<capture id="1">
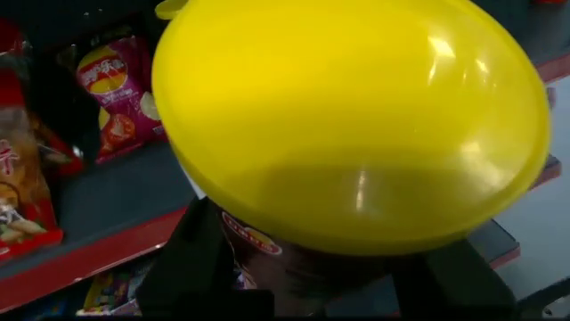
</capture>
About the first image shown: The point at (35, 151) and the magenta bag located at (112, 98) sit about 5 inches from each other.
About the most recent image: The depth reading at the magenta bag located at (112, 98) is 18 inches.
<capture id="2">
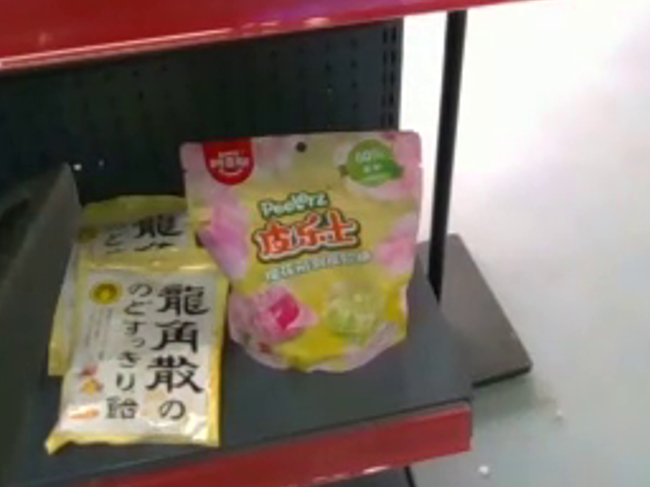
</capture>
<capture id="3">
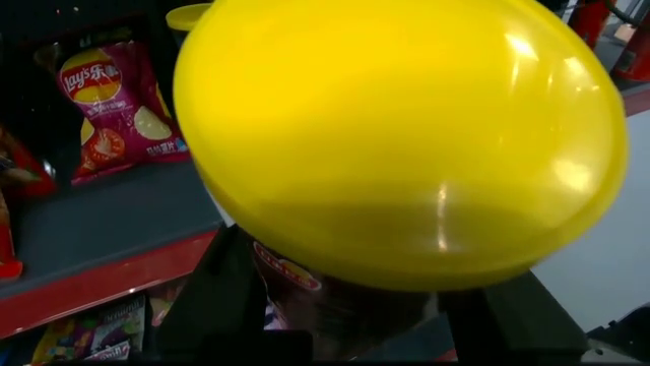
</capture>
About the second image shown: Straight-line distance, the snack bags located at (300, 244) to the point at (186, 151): 4 inches.
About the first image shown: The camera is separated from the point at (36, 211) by 15 inches.
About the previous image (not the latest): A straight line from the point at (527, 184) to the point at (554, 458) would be 23 inches long.
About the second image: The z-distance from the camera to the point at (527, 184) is 64 inches.
